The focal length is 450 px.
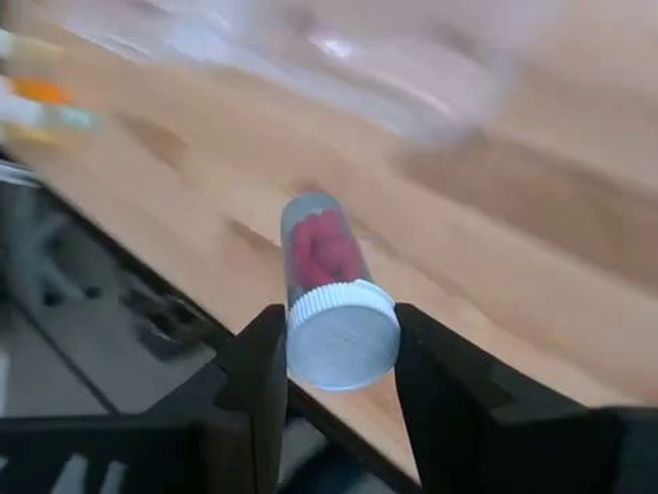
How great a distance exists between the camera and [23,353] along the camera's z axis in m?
2.399

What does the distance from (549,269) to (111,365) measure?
1.935 m

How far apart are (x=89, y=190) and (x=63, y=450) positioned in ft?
1.656

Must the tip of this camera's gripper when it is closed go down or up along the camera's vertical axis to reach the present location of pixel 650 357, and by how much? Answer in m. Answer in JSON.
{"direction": "down", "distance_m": 0.038}

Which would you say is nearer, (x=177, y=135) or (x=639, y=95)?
(x=639, y=95)

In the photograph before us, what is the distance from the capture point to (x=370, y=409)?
0.325 meters

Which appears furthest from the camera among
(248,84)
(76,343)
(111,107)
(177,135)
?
(76,343)

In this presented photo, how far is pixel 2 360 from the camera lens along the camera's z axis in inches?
101.52

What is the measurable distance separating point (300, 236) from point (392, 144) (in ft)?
0.580

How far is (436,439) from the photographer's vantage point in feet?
0.251

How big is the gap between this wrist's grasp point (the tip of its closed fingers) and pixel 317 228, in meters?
0.032

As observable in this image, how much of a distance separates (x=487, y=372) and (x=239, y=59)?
32.7cm

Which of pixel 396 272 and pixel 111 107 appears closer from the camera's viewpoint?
pixel 396 272

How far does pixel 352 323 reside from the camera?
0.310 feet

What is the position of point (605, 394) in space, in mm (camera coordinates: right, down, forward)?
(149, 80, 248)

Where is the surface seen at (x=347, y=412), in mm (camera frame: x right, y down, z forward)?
(13, 124, 336)

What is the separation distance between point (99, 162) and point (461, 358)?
473 millimetres

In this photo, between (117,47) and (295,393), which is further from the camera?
(117,47)

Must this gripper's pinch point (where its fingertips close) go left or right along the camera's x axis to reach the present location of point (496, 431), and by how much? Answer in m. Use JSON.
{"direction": "right", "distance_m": 0.017}

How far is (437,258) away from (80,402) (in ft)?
7.839

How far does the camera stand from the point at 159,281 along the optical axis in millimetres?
432

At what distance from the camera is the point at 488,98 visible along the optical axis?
0.834 feet

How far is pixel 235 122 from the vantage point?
35.0cm

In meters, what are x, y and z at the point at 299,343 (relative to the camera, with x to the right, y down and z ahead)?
(-0.006, 0.021, 0.095)

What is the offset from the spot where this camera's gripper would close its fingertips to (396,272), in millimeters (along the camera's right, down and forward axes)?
(41, -2, 189)

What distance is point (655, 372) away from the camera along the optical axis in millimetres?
235

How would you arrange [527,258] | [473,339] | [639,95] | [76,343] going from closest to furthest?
[639,95] < [527,258] < [473,339] < [76,343]
